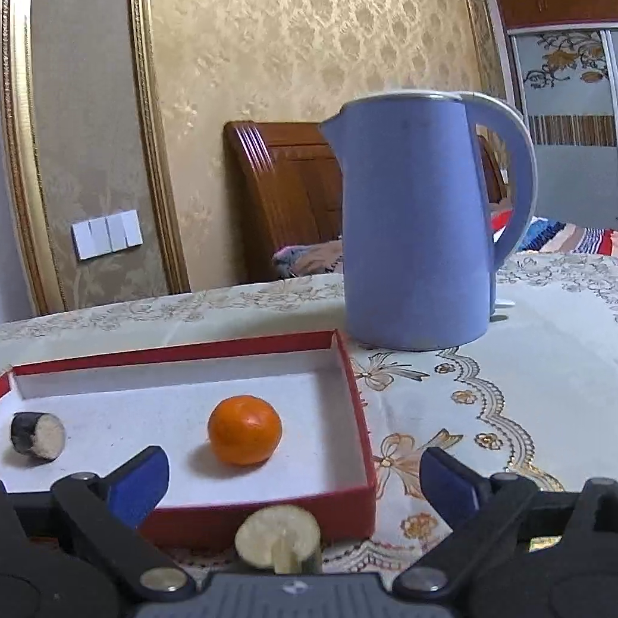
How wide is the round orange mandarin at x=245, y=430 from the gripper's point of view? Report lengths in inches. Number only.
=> 1.7
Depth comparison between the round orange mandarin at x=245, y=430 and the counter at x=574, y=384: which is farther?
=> counter
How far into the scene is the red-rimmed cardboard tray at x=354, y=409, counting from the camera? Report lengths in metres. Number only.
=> 0.261
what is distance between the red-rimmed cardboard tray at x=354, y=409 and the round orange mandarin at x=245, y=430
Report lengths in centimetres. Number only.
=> 6.5
